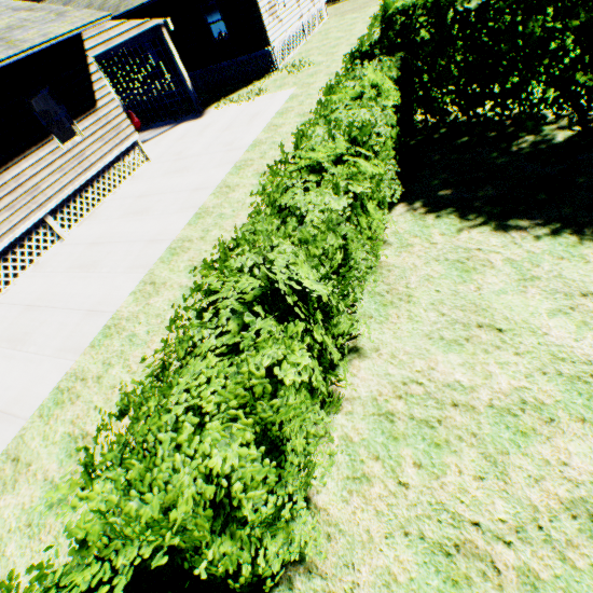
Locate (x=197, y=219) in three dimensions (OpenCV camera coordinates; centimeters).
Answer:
(-271, -213, 955)

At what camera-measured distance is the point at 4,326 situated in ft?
28.9

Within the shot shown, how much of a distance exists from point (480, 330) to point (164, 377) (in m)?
4.02

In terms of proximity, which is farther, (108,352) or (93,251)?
(93,251)

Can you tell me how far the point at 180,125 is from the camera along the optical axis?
16.9 metres

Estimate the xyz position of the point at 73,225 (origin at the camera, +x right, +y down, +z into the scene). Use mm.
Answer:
(-7500, -2387, 11733)

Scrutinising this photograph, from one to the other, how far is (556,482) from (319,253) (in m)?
3.24

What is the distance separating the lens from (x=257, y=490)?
8.06ft

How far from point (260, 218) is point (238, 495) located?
8.71ft

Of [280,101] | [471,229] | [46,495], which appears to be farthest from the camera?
[280,101]

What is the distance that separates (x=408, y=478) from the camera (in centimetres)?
376

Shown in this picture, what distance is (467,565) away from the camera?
314cm

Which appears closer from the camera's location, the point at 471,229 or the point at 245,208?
the point at 471,229

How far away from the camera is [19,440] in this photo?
5.96 m

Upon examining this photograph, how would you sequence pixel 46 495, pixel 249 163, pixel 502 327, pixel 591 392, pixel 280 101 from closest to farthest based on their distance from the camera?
1. pixel 46 495
2. pixel 591 392
3. pixel 502 327
4. pixel 249 163
5. pixel 280 101

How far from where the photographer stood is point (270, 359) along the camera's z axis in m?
2.79

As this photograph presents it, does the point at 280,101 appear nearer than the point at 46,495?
No

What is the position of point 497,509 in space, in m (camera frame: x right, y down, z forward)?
(1.97, 2.08, 3.34)

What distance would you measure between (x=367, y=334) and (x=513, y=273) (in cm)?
237

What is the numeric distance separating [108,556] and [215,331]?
1.85 meters

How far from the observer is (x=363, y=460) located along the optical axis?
13.2ft

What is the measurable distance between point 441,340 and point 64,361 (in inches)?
282

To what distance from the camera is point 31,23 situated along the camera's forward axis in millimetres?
10474
